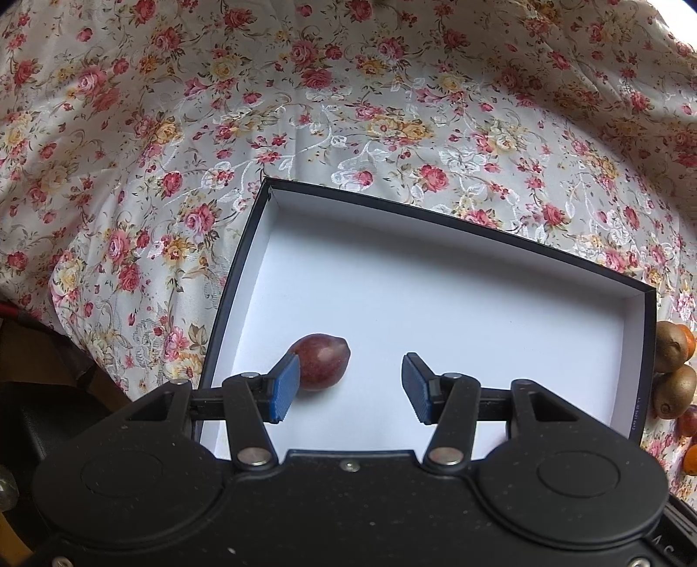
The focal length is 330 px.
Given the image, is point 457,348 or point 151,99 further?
point 151,99

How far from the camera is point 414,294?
217mm

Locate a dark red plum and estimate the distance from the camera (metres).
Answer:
(323, 360), 0.181 metres

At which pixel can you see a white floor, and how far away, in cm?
[432, 309], 21.4 cm

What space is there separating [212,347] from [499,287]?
195 millimetres

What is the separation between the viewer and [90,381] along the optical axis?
0.539m

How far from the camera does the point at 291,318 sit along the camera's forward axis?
0.699 ft

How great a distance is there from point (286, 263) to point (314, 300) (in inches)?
1.31

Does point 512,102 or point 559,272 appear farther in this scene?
point 512,102

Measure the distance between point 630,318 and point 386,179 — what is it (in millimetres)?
244

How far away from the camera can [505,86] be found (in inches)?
10.81

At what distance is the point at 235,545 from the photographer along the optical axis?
0.036m

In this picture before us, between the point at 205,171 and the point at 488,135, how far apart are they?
0.254m

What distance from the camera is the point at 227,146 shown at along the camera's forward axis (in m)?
0.252

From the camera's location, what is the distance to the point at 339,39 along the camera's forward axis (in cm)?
25.0

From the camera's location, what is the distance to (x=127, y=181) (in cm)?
23.6

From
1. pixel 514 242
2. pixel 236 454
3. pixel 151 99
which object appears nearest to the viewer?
pixel 236 454

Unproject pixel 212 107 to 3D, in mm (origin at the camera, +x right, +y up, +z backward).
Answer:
(-134, 170, -260)

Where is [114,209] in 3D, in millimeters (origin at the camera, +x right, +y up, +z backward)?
(-217, 68, -234)
